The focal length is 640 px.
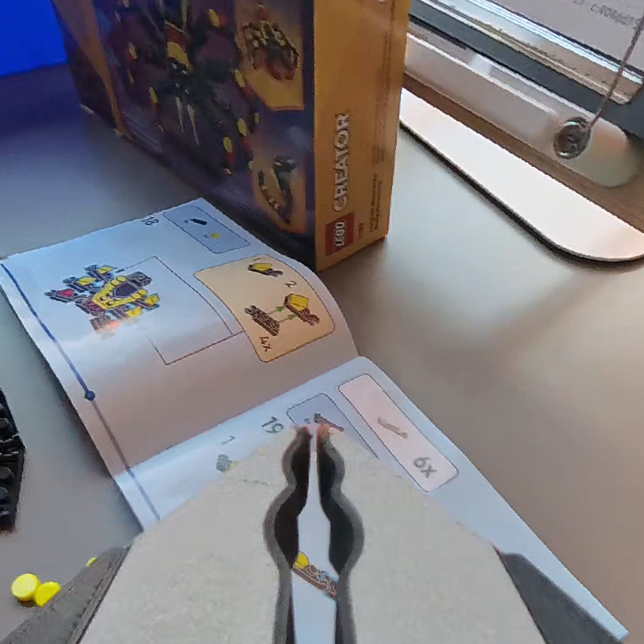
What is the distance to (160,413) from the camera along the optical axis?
0.714ft

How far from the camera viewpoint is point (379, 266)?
11.61 inches

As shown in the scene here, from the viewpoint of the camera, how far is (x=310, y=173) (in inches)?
10.25

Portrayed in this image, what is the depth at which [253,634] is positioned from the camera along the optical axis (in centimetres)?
7.4

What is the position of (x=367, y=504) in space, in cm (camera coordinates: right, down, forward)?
(0.7, 3.1, 10.2)

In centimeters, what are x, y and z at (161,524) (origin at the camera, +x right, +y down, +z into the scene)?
(-2.6, 3.2, 9.6)

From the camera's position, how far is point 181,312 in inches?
9.47

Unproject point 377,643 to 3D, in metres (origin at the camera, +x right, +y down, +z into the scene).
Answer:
(0.007, 0.040, 0.072)

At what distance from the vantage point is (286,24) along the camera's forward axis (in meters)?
0.236

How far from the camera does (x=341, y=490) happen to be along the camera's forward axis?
10.7 centimetres

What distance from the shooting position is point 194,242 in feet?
0.949

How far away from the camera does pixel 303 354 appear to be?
24.2 centimetres
